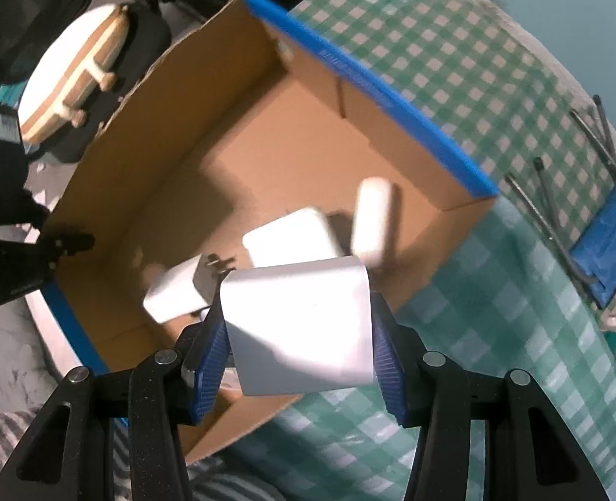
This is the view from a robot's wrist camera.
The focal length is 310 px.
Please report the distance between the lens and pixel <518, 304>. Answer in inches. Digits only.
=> 9.8
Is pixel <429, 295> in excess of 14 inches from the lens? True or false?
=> false
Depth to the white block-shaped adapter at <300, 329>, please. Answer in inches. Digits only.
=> 3.9
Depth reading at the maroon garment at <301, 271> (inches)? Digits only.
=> can't see any maroon garment
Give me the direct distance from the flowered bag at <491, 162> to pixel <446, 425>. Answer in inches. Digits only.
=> not visible
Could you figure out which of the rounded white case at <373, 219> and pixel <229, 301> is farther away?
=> rounded white case at <373, 219>
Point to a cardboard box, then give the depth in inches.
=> <262, 159>, 10.8 inches
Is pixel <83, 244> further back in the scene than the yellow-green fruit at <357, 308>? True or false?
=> not visible
